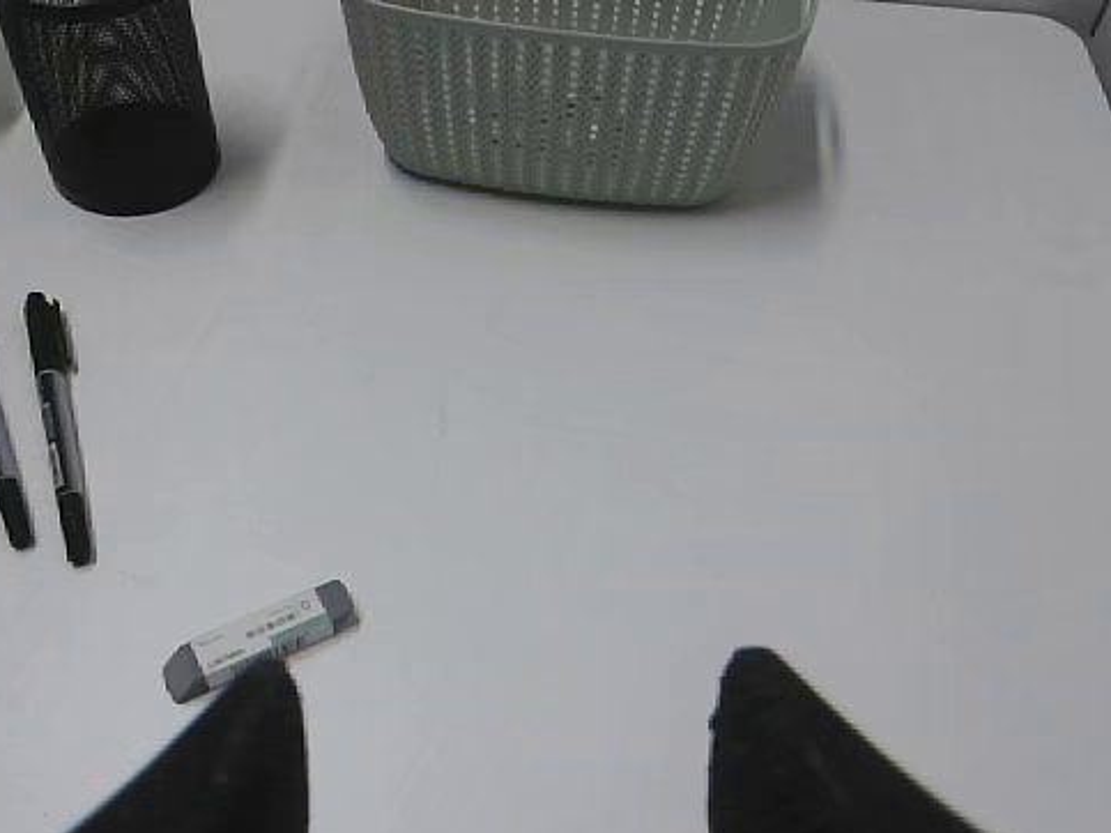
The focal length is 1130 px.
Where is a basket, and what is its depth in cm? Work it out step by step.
Pixel: (606, 102)
Opposite edges: (366, 103), (774, 103)
Size in pixels = 774 - 366 = 408 px
Physical size ≈ 17.5 cm
Depth = focal length × physical size / size in pixels = 1130 × 17.5 / 408 = 48.5 cm
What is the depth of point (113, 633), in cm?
37.6
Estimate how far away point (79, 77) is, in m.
0.452
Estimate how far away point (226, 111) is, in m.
0.548
